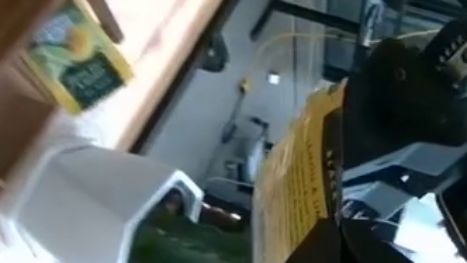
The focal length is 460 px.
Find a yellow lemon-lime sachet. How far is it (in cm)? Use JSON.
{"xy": [78, 65], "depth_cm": 38.1}
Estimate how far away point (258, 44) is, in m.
3.671
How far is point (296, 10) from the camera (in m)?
3.569
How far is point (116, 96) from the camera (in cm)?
53.9
